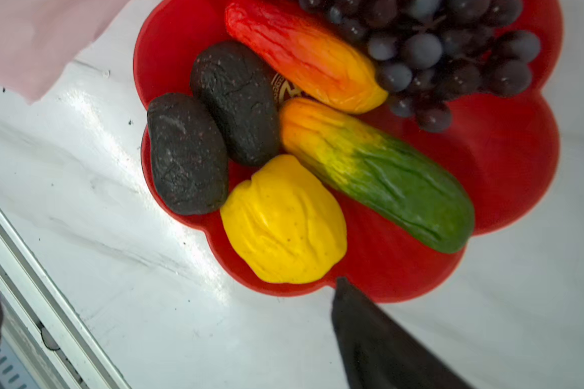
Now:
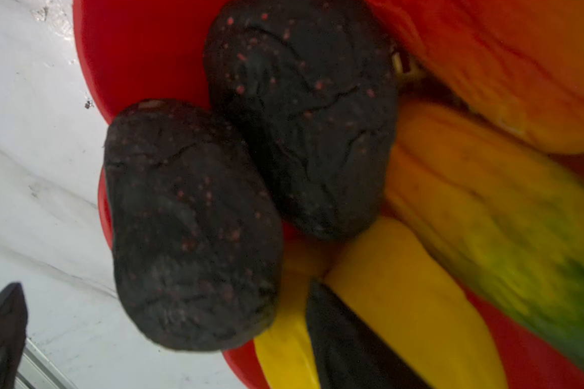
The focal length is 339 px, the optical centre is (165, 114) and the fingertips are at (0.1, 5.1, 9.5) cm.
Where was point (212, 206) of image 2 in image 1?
[191, 121]
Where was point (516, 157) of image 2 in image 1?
[328, 112]
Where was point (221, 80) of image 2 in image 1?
[196, 84]
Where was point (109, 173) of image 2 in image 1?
[148, 120]
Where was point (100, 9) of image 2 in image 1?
[145, 60]
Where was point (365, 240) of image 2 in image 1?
[272, 161]
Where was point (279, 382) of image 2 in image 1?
[231, 228]
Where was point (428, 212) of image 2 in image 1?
[300, 144]
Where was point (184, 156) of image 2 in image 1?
[180, 104]
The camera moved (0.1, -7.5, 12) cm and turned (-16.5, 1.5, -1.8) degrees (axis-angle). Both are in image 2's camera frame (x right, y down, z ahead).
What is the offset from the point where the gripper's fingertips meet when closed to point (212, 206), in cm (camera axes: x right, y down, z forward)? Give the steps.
In image 1: (191, 121)
Lens distortion: small
Without the rotation = (191, 121) rotated by (16.5, -1.5, 1.8) degrees = (184, 22)
Parallax in y = 22 - 206 = -184 px
Pixels from centre = 22 - 114 = -92 px
Depth = (focal length * move down - pixels from centre * move ahead) / parallax = (339 * (-7.5) - (-92) * 12) / (-184) = (-2542.5 - (-1104)) / (-184) = -1438.5 / (-184) = 7.8 cm
Right of the camera = (x - centre x) * depth / focal length = (212 - 165) * 7.8 / 339 = 1.1 cm
Down from the camera = (y - centre y) * depth / focal length = (206 - 114) * 7.8 / 339 = 2.1 cm
From the fingertips = (right, down, depth) - fingertips = (1.1, 2.1, 7.8) - (0.1, 5.1, 9.5) = (1.0, -3.0, -1.7) cm
Is that point where the fingertips would close? no
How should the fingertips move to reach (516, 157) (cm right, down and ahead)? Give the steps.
In image 1: (328, 112)
Lens distortion: small
Without the rotation = (328, 112) rotated by (16.5, -1.5, 1.8) degrees = (325, 17)
Parallax in x = 325 - 516 = -191 px
Pixels from centre = 325 - 165 = 160 px
Depth = (focal length * move right - pixels from centre * move ahead) / parallax = (339 * 0.1 - 160 * 12) / (-191) = (33.9 - 1920) / (-191) = -1886.1 / (-191) = 9.9 cm
Right of the camera = (x - centre x) * depth / focal length = (516 - 165) * 9.9 / 339 = 10.3 cm
Down from the camera = (y - centre y) * depth / focal length = (157 - 114) * 9.9 / 339 = 1.3 cm
From the fingertips = (right, down, depth) - fingertips = (10.3, 1.3, 9.9) - (0.1, 5.1, 9.5) = (10.2, -3.8, 0.4) cm
Is that point where the fingertips would close? no
